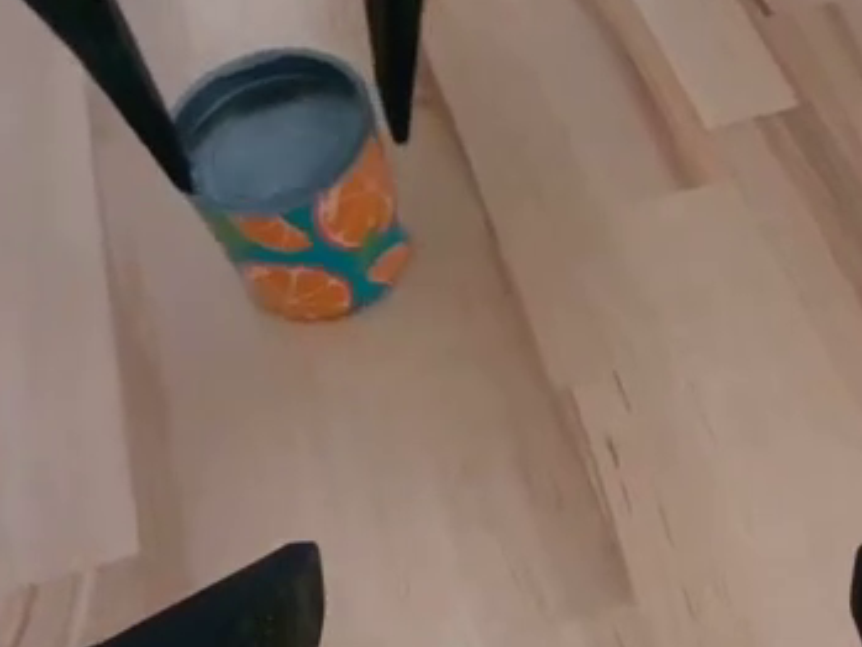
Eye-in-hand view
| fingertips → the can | 17.9 cm |
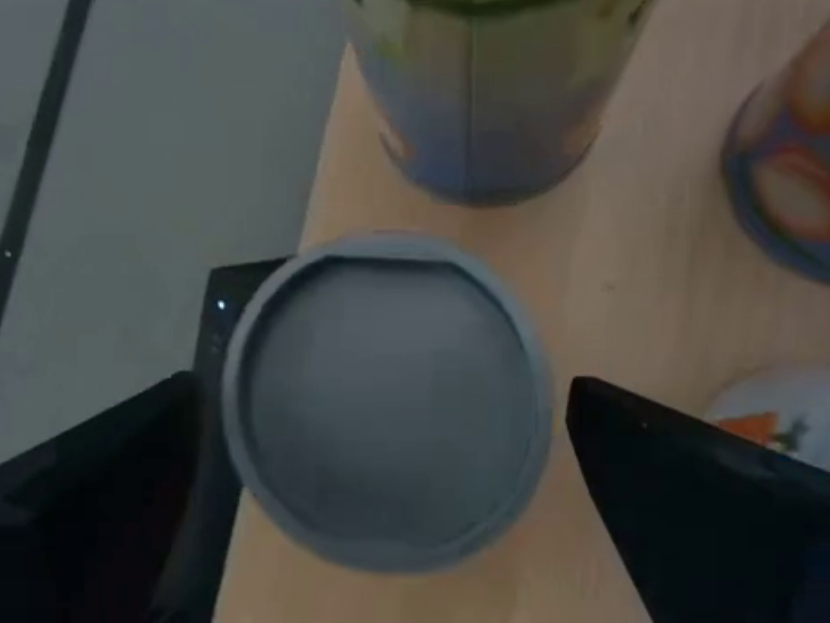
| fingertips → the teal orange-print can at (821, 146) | 10.2 cm |
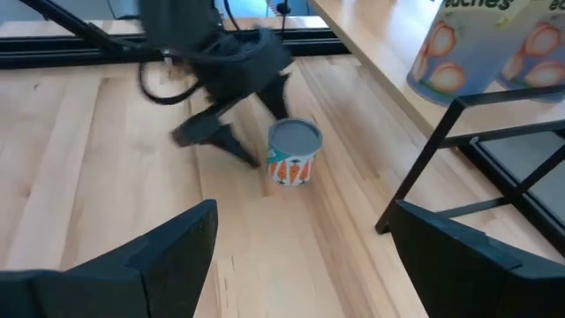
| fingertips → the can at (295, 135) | 24.3 cm |
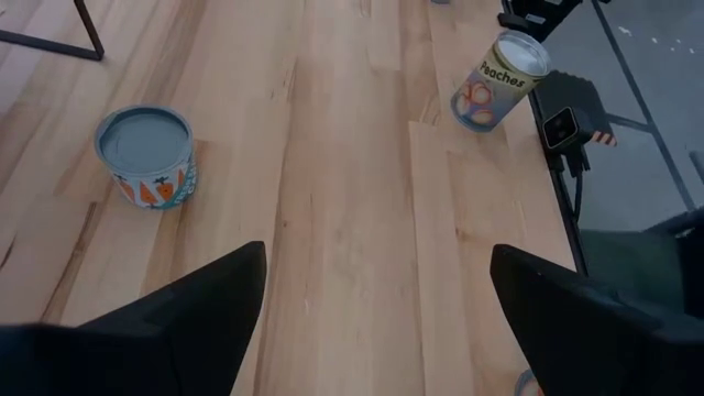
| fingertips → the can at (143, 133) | 24.1 cm |
